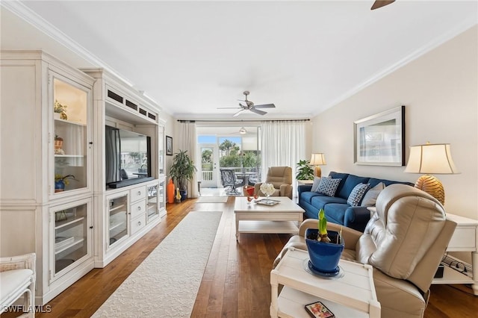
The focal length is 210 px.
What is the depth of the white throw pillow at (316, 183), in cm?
441.0
